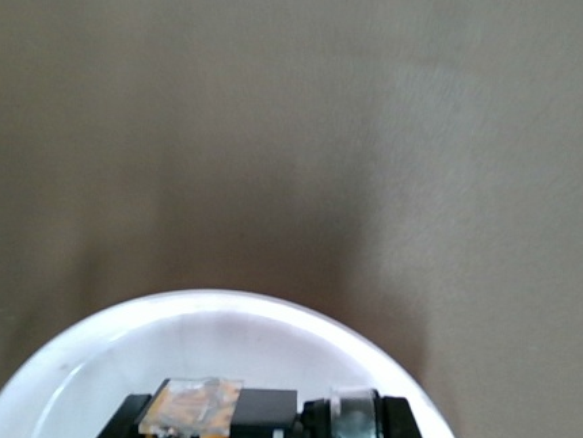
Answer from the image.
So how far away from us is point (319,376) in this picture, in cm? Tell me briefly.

In camera coordinates, point (319,376) has a depth of 18.8 centimeters.

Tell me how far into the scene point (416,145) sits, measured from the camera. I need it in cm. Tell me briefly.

The camera is separated from point (416,145) by 18.9 centimeters.

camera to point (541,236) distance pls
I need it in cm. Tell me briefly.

Seen from the camera, point (541,236) lies at a depth of 18.7 centimeters.

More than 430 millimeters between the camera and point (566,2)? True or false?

false

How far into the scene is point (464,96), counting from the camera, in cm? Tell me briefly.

In camera coordinates, point (464,96) has a depth of 18.6 centimeters.

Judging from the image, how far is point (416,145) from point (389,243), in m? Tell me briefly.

Between point (416,145) and point (389,243), the distance is 0.037 meters.

